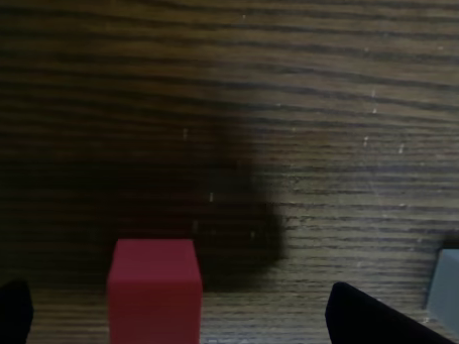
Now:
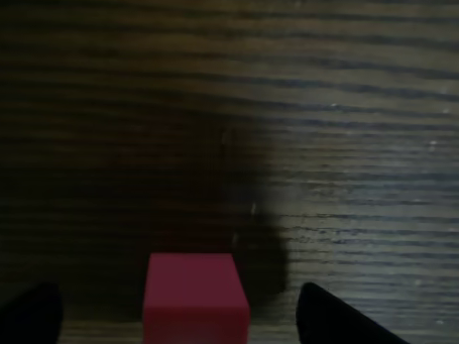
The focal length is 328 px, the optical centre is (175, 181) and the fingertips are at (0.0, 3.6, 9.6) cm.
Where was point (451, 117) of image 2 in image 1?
[380, 116]
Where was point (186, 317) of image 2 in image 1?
[145, 290]
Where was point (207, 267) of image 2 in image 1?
[169, 250]
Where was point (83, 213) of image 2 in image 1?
[55, 202]
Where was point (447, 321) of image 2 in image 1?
[385, 299]
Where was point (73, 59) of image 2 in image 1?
[47, 62]
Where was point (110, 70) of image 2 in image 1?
[81, 73]
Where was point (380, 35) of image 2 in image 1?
[317, 45]
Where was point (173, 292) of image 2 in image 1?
[135, 270]
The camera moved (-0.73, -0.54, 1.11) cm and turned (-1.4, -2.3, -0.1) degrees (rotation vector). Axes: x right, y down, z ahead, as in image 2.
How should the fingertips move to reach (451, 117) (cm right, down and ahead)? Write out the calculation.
Match in image 1: (380, 116)
Lens distortion: small
With the camera's turn undone = (380, 116) rotated by (1.4, 2.3, 0.1) degrees = (400, 106)
Disparity in x = 400 - 451 = -51 px
Pixels from centre = 400 - 175 = 225 px
Depth = (focal length * move right - pixels from centre * move ahead) / disparity = (328 * (-0.73) - 225 * 1.11) / (-51) = (-239.44 - 249.75) / (-51) = -489.19 / (-51) = 9.6 cm
Right of the camera = (x - centre x) * depth / focal length = (451 - 175) * 9.6 / 328 = 8.1 cm
Down from the camera = (y - centre y) * depth / focal length = (117 - 181) * 9.6 / 328 = -1.9 cm
From the fingertips = (right, down, depth) - fingertips = (8.1, -1.9, 9.6) - (0.0, 3.6, 9.6) = (8.1, -5.5, 0.0) cm
Between the fingers? no
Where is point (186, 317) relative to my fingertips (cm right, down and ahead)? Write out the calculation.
Match in image 1: (145, 290)
Lens distortion: small
With the camera's turn undone = (145, 290) rotated by (1.4, 2.3, 0.1) degrees = (158, 281)
Disparity in y = 281 - 317 = -36 px
Pixels from centre = 281 - 181 = 100 px
Depth = (focal length * move down - pixels from centre * move ahead) / disparity = (328 * (-0.54) - 100 * 1.11) / (-36) = (-177.12 - 111) / (-36) = -288.12 / (-36) = 8.0 cm
Right of the camera = (x - centre x) * depth / focal length = (186 - 175) * 8.0 / 328 = 0.3 cm
Down from the camera = (y - centre y) * depth / focal length = (317 - 181) * 8.0 / 328 = 3.3 cm
From the fingertips = (right, down, depth) - fingertips = (0.3, 3.3, 8.0) - (0.0, 3.6, 9.6) = (0.3, -0.3, -1.6) cm
Between the fingers? yes
